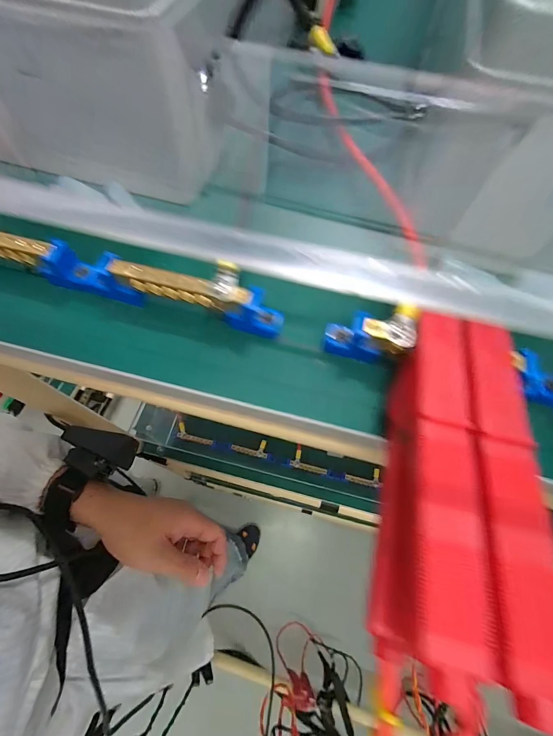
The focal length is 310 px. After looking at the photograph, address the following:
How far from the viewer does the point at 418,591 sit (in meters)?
0.079

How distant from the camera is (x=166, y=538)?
303mm

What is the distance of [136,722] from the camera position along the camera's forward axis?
0.477 meters

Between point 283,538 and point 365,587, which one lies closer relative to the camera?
point 365,587

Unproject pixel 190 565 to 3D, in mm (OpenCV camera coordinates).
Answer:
(-82, 189, 299)

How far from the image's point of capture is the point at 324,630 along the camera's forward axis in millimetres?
1023

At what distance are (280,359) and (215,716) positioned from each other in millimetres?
933

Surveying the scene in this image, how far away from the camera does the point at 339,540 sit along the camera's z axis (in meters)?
1.180

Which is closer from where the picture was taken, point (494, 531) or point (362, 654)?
point (494, 531)

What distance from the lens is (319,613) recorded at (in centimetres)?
105.5

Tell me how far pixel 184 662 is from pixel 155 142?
25.28 inches

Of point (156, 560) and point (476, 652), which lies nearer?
point (476, 652)

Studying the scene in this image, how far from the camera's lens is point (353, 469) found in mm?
551

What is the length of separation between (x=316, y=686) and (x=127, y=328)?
1084 millimetres

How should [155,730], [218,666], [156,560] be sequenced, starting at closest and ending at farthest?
[156,560] < [155,730] < [218,666]

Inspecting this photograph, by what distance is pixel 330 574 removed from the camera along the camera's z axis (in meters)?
1.125

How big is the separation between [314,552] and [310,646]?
0.929 feet

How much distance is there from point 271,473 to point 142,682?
30.2cm

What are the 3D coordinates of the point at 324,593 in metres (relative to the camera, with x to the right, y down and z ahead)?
(0.168, 0.786, 1.093)

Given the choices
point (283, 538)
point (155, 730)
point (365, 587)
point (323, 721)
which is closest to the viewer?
point (155, 730)

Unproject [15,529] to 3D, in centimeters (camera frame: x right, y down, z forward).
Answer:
(-22.1, 13.8, 26.6)

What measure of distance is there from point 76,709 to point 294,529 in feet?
3.328

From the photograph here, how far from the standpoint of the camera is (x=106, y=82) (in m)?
0.220
